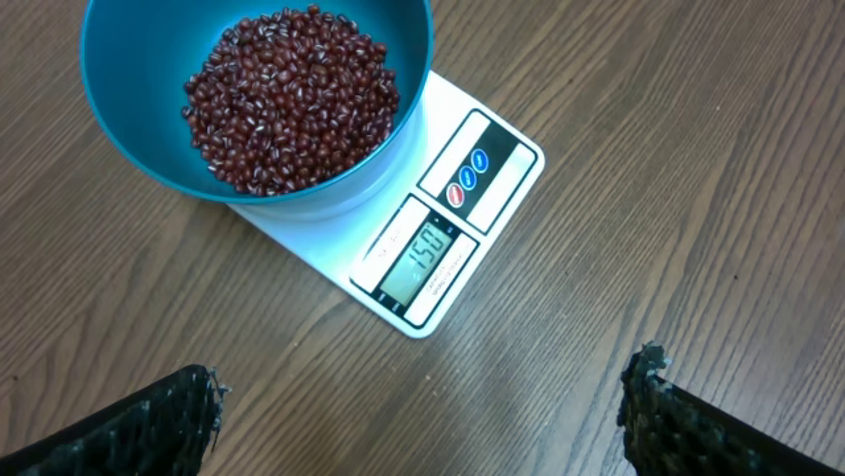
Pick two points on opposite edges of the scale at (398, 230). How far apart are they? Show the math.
Real size ≈ 15.0 cm
Edge pixels: (326, 275), (460, 90)
Apparent size = √((460 - 326)² + (275 - 90)²) = 228 px
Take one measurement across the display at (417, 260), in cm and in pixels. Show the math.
Real size ≈ 5.1 cm
Edge pixels: (392, 296), (440, 230)
Apparent size = √((440 - 392)² + (296 - 230)²) = 82 px
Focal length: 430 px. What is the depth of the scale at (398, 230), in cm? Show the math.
Distance = focal length · real size / apparent size = 430 · 15.0 / 228 = 28.3 cm
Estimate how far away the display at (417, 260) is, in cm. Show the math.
Distance = focal length · real size / apparent size = 430 · 5.1 / 82 = 26.7 cm
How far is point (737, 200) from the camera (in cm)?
30.2
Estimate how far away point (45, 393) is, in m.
0.266
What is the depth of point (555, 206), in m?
0.297
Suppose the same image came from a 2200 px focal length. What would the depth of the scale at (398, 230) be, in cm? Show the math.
Distance = focal length · real size / apparent size = 2200 · 15.0 / 228 = 144.7 cm
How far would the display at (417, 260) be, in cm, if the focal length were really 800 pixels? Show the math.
Distance = focal length · real size / apparent size = 800 · 5.1 / 82 = 49.8 cm
